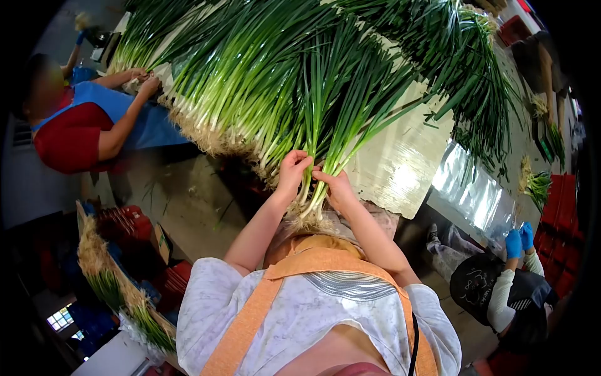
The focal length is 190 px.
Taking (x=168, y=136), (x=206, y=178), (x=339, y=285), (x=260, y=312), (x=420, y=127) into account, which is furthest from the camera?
(x=206, y=178)

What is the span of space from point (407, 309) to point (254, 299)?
0.21m

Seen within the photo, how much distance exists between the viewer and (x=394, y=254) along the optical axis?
0.36 meters

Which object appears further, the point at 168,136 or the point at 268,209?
the point at 168,136

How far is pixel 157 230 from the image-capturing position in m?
1.65

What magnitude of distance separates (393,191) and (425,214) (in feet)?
3.18

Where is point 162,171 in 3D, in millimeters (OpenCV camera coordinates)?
(-1333, -150, 1595)

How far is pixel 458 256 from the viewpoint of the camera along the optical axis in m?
0.86

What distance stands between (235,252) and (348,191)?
278 millimetres

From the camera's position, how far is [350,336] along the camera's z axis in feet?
0.59

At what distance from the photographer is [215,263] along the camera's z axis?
0.29 meters

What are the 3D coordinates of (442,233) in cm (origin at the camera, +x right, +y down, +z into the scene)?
(120.2, 38.7, 121.6)

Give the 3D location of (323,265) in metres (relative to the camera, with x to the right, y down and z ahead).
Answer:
(0.038, 0.111, 0.255)

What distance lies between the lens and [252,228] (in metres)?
0.39

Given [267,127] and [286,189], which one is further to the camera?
[267,127]

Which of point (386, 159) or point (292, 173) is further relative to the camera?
point (386, 159)

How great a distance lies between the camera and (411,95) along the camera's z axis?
505mm

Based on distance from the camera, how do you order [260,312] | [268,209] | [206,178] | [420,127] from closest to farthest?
[260,312] → [268,209] → [420,127] → [206,178]

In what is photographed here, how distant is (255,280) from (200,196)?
145.2 centimetres

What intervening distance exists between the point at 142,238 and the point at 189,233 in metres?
0.60

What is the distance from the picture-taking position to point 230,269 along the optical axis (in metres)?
0.31

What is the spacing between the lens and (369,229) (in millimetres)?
394

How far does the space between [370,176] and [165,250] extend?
1.91 meters
